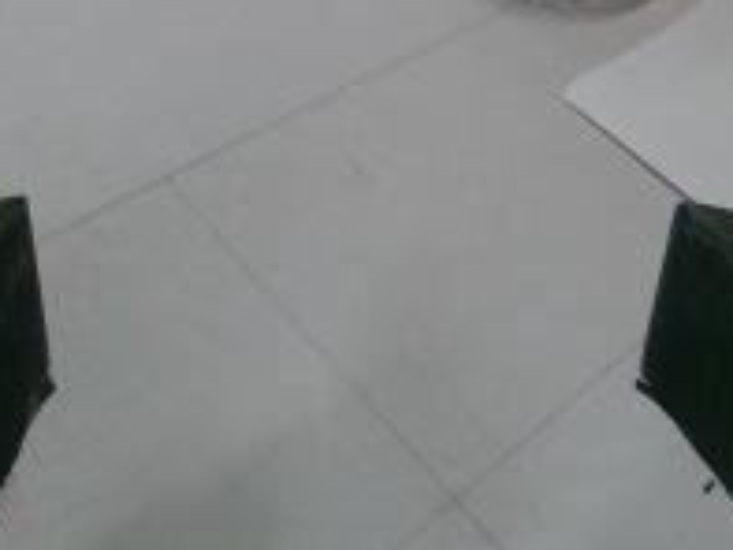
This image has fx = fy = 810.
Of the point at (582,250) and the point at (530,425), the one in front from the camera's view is the point at (530,425).
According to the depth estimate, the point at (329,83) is 201 mm from the camera.
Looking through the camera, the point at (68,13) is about 199 mm away.
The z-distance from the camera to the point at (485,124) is 203 mm.
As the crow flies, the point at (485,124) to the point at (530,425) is 80 mm.
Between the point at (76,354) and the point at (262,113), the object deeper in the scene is the point at (262,113).
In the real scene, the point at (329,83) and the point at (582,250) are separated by 72 mm, point to point.
